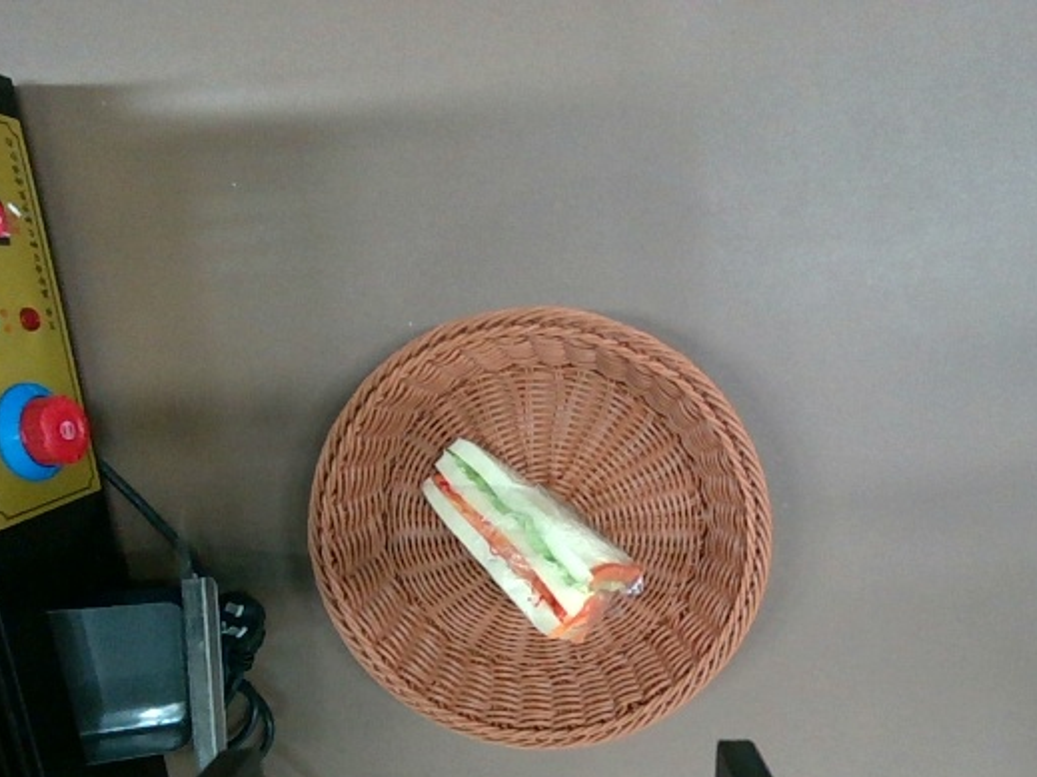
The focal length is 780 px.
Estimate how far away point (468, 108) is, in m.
0.479
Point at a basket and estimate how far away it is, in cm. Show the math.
Location: (570, 394)
Edge pixels: (310, 528), (770, 528)
Apparent size = 770 - 310 = 460 px
Real size ~ 28.9 cm
Depth = focal length * real size / apparent size = 780 * 28.9 / 460 = 49.0 cm
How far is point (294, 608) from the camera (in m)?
0.562
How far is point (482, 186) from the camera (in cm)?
49.0
